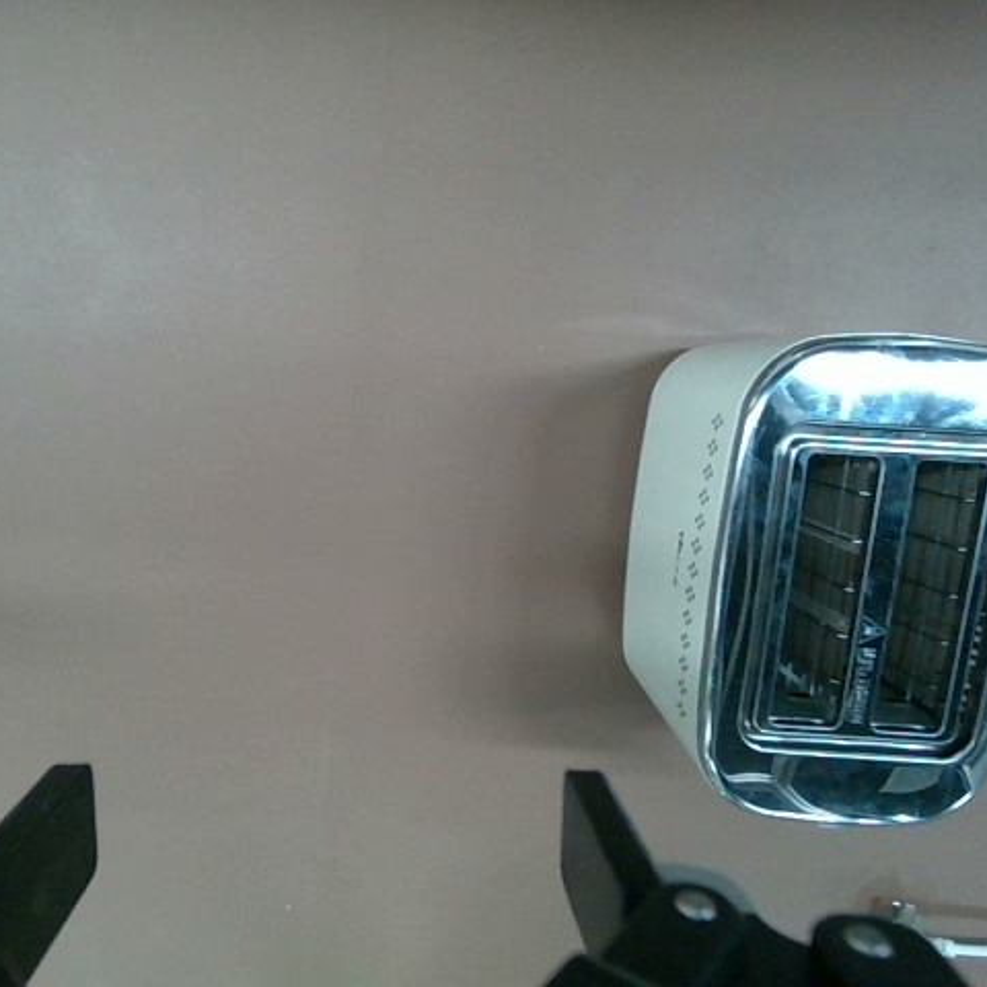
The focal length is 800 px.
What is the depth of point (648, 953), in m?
0.095
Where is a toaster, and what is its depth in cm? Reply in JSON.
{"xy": [837, 498], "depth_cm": 40.9}
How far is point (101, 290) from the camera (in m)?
0.551
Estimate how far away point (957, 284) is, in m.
0.535
